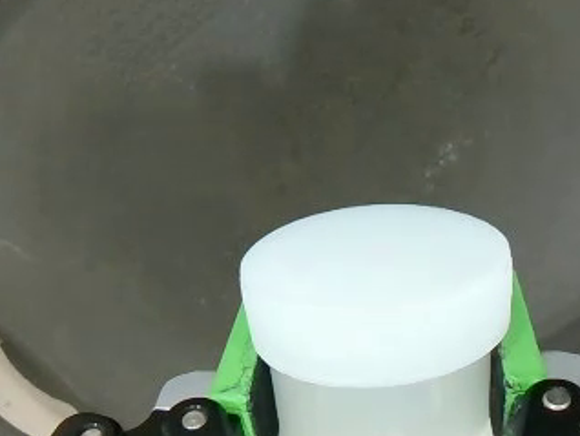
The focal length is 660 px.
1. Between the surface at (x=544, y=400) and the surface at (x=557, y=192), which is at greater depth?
The surface at (x=557, y=192).
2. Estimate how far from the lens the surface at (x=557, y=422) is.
About 9 centimetres.
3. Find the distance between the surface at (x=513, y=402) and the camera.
About 11 centimetres.
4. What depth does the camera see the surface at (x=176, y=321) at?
About 29 centimetres.
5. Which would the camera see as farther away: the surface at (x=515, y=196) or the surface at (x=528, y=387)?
The surface at (x=515, y=196).
